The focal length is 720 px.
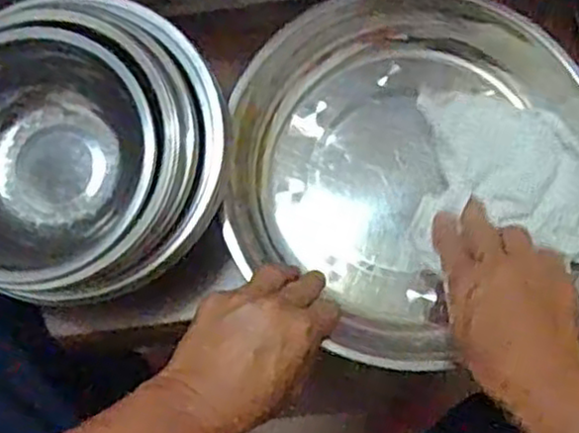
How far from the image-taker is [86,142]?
47.1cm

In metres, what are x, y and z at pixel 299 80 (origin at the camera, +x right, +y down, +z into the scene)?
(0.007, -0.097, 0.516)

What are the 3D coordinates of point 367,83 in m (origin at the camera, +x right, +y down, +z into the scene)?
(0.059, -0.099, 0.539)

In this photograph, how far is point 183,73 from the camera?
1.488ft

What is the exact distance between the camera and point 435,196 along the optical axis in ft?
1.689

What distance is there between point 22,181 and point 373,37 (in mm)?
260

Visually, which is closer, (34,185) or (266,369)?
(266,369)

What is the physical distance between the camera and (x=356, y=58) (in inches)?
20.73

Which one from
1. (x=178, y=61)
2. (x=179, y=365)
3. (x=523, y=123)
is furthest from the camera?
(x=523, y=123)

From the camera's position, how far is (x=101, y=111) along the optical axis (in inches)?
18.31

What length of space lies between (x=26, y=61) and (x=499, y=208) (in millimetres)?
333

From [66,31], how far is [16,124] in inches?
2.65

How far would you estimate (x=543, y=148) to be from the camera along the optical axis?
0.510 meters

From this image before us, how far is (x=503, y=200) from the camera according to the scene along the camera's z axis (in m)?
0.516

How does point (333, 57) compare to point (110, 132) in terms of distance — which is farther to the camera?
point (333, 57)

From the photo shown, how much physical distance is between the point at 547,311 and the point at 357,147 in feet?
0.630

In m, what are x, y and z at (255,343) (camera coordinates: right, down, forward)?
(-0.019, 0.074, 0.418)

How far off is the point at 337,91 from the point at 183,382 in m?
0.250

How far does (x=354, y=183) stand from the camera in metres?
0.537

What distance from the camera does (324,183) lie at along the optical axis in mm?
539

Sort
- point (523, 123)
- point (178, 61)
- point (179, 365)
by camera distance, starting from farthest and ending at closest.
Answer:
point (523, 123)
point (178, 61)
point (179, 365)

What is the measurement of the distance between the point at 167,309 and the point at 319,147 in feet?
0.556

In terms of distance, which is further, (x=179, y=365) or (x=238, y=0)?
(x=238, y=0)
